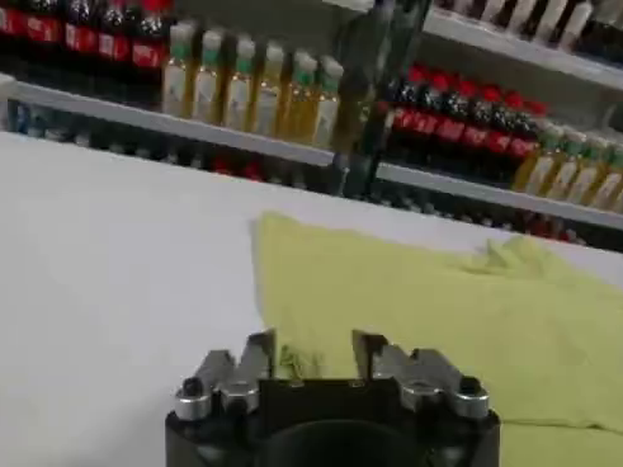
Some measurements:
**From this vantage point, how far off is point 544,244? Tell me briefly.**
Its depth is about 631 mm.

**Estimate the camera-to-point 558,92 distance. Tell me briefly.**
Looks like 1428 mm.

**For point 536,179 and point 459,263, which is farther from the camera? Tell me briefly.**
It would be point 536,179.

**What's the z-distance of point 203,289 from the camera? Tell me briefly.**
The camera is 305 mm from point 203,289.

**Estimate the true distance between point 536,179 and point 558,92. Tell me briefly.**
approx 446 mm

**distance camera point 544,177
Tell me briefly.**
Its depth is about 1192 mm.

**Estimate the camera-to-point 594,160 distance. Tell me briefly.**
Point 594,160 sits about 1191 mm away.

